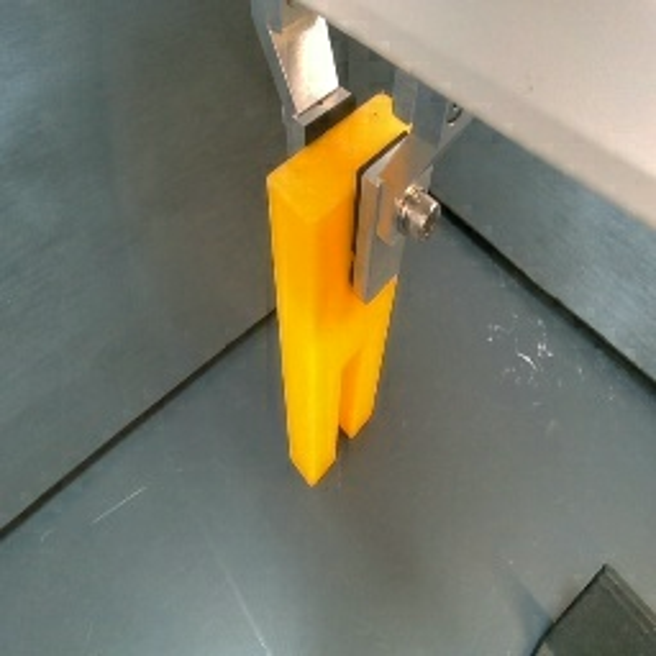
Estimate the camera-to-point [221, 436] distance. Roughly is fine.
Around 0.24 m
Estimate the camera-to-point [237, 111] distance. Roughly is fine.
Around 0.26 m
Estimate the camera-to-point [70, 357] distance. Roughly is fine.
Around 0.22 m
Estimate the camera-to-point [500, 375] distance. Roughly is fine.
Around 0.26 m
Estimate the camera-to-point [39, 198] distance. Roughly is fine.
Around 0.21 m
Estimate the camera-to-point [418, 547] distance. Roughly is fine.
Around 0.21 m
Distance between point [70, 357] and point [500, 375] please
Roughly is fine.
Around 0.26 m
